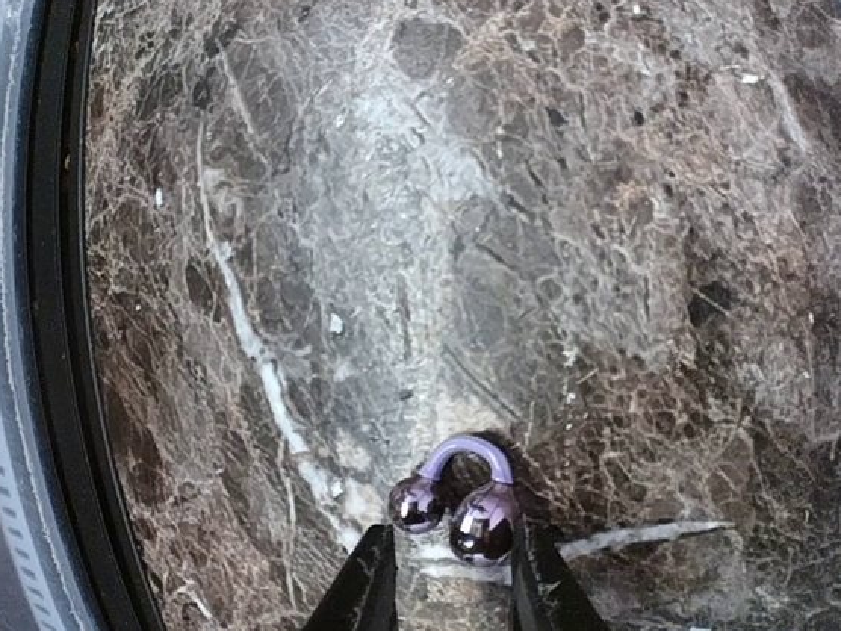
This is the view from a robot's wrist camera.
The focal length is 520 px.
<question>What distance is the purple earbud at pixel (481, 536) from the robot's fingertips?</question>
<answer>About 0.6 centimetres</answer>
